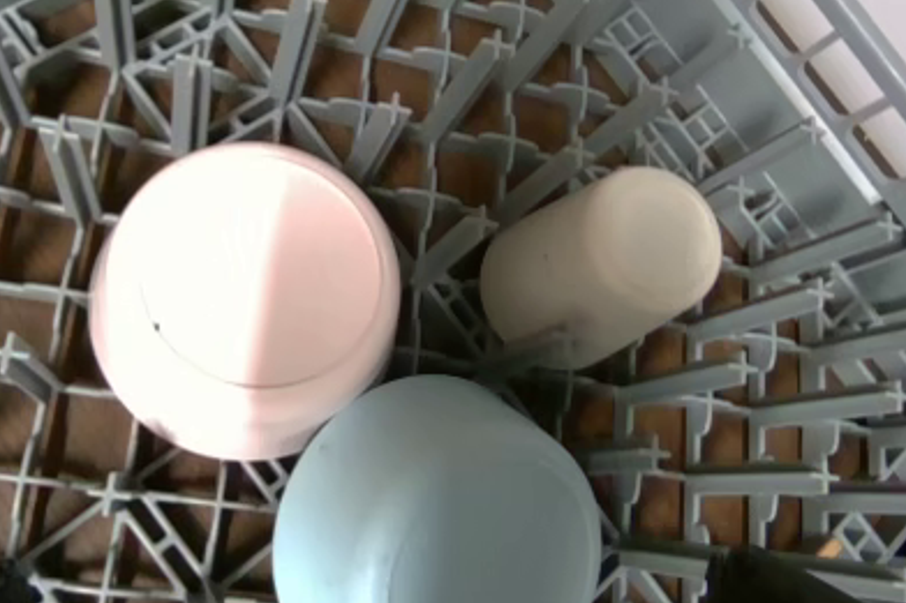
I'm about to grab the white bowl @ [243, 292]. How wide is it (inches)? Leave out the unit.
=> 4
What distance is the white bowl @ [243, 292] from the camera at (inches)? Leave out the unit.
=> 10
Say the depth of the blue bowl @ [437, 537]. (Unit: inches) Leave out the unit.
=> 9
